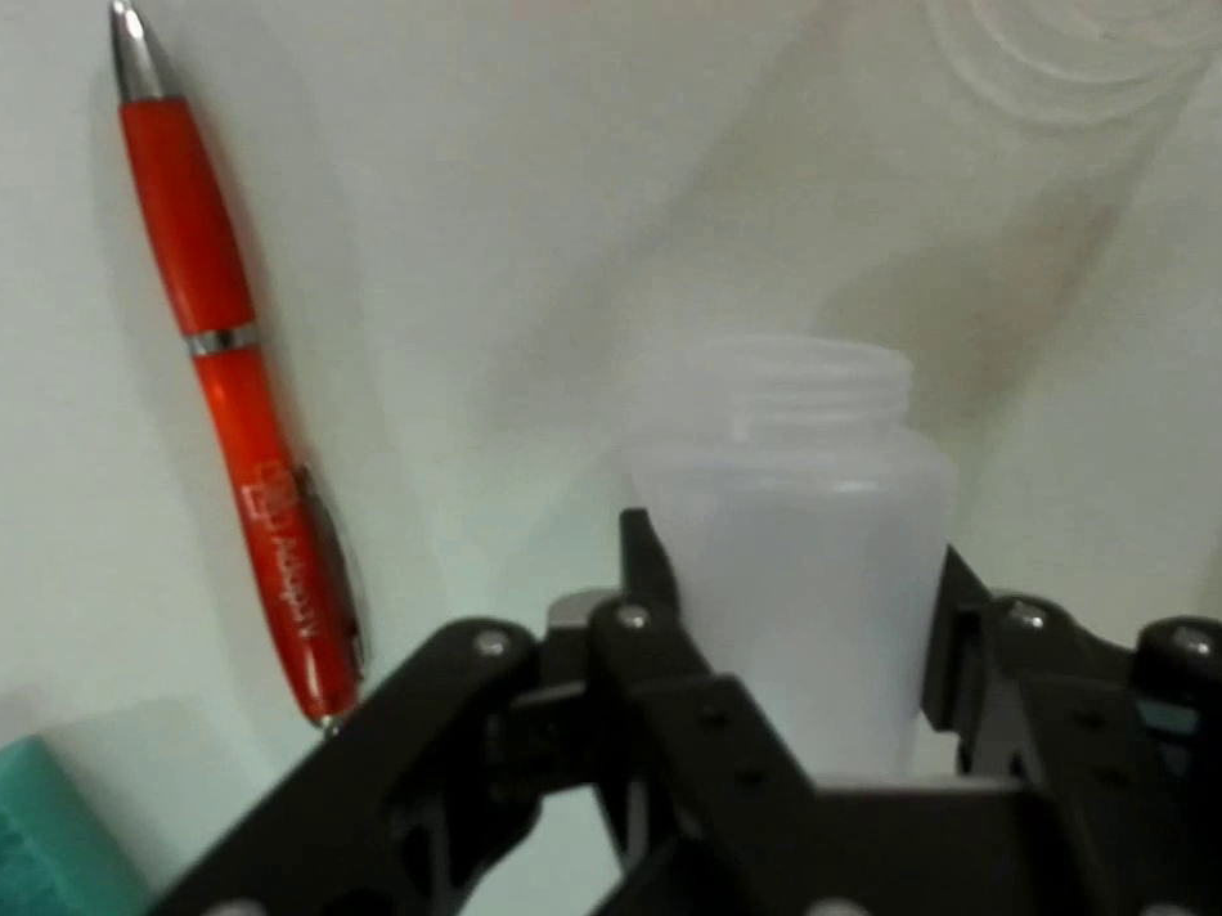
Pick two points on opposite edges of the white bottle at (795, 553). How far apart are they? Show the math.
True size: about 4.4 cm
Edges: (661, 540), (940, 568)
Size in pixels = sqrt((940 - 661)^2 + (568 - 540)^2) = 280 px
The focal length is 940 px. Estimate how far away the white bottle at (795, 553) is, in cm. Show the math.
Depth = focal length * true size / size in pixels = 940 * 4.4 / 280 = 14.8 cm
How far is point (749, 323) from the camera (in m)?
0.179
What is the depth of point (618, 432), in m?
0.182
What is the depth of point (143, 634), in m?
0.183
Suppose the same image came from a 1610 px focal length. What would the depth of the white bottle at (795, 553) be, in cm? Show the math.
Depth = focal length * true size / size in pixels = 1610 * 4.4 / 280 = 25.3 cm
